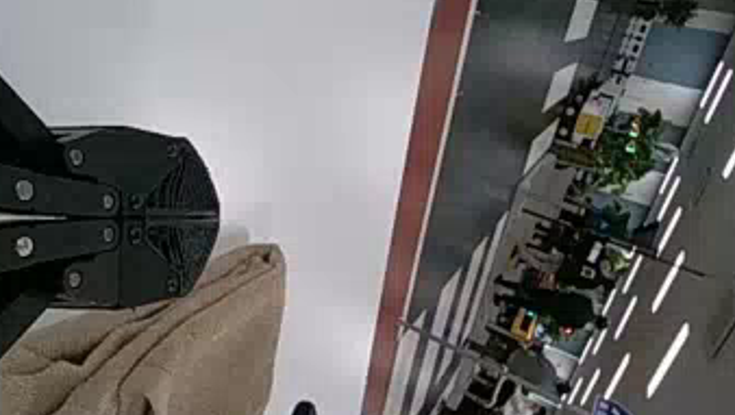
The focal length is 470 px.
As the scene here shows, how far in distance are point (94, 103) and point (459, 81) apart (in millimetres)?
3259

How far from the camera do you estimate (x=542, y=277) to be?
287.61 inches

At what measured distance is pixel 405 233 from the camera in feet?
11.266

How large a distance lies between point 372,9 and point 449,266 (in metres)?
4.360

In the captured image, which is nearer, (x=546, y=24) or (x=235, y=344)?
(x=235, y=344)

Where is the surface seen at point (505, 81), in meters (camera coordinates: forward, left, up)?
(4.208, -1.236, 1.128)

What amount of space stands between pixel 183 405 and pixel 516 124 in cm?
525.1

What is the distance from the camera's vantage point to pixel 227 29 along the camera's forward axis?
0.972 feet

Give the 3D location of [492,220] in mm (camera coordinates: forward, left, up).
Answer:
(5665, -1511, -160)

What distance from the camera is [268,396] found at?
426mm

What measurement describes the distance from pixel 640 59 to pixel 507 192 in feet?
22.570

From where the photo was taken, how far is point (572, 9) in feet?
18.704

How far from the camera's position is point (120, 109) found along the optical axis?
254 mm

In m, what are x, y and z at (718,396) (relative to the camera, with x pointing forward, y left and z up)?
(4.445, -3.427, -1.848)

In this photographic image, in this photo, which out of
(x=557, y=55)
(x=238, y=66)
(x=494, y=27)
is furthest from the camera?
(x=557, y=55)

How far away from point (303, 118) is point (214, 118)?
3.84 inches

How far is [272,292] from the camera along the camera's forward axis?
1.247ft

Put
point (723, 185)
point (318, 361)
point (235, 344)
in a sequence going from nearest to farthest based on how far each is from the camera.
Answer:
point (235, 344)
point (318, 361)
point (723, 185)

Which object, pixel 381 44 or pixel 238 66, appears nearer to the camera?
pixel 238 66

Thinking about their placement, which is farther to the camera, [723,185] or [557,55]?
[723,185]

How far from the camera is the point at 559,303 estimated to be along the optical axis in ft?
23.297

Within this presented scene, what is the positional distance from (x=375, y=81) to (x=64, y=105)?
0.305 meters

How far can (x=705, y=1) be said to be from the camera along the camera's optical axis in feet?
32.727
